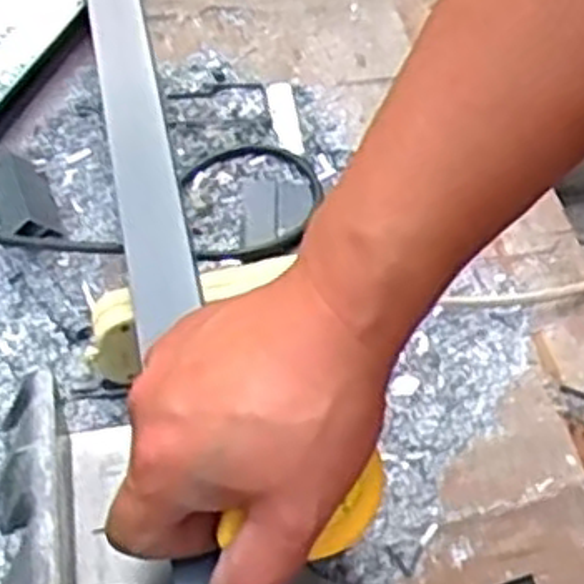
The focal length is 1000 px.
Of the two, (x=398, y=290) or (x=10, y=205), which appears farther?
(x=10, y=205)

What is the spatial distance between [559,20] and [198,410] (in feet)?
0.645

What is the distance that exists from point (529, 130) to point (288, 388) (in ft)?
0.430

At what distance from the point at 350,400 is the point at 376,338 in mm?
26

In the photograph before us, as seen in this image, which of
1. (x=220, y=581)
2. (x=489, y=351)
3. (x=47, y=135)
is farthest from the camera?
(x=47, y=135)

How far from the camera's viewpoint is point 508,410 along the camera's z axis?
61.9cm

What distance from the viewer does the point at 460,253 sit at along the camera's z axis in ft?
1.247

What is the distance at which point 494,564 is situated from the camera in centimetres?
56.1

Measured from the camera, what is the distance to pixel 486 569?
0.560 meters

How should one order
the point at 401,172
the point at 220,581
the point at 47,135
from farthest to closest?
the point at 47,135 > the point at 220,581 > the point at 401,172

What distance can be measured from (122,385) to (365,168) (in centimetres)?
28.5

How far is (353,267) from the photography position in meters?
0.379

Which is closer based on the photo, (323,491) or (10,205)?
(323,491)

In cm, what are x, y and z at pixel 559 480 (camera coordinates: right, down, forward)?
(15.6, 10.9, 59.1)

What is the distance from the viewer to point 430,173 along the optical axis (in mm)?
363

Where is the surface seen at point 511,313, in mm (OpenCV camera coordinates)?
(144, 14, 656)

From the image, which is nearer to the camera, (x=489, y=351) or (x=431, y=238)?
(x=431, y=238)

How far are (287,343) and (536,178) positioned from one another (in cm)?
11.3

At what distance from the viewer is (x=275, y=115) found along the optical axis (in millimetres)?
744

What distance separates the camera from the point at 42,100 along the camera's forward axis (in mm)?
744

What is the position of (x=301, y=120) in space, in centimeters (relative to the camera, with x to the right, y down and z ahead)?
(0.8, -13.0, 75.0)

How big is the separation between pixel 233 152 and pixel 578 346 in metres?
0.277

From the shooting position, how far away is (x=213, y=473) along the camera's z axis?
0.388m
